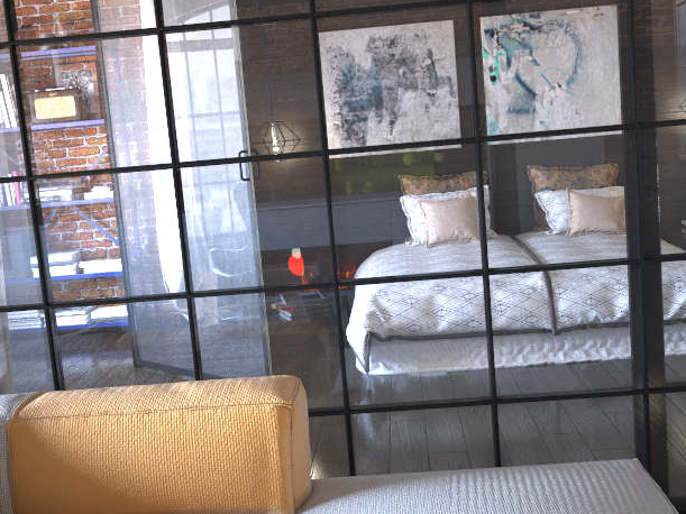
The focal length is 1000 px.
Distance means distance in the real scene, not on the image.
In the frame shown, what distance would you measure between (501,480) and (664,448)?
0.76 meters

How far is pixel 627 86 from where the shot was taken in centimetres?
274

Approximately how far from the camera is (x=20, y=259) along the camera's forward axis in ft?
9.49

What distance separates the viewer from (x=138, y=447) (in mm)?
2344

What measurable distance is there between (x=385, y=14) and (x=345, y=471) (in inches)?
51.7

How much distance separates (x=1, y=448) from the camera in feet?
7.78

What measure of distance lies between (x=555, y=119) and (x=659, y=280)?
1.77 feet

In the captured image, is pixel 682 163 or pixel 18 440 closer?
pixel 18 440

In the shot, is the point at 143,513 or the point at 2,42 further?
the point at 2,42

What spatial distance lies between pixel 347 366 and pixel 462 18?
3.36ft

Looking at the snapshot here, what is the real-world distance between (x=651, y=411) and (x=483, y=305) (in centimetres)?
57

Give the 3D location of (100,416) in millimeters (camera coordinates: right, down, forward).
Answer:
(-583, 385, 2380)

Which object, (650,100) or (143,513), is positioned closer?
(143,513)

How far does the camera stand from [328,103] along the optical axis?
279cm

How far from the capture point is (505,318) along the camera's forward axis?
284 centimetres

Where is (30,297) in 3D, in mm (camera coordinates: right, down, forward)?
(-912, 120, 2903)

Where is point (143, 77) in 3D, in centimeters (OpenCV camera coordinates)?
(-56, -50, 281)

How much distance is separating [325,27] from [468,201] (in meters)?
0.62

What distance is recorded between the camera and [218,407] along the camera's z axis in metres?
2.36

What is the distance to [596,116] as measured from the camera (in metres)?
2.76

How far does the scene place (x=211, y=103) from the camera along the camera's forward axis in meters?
2.81
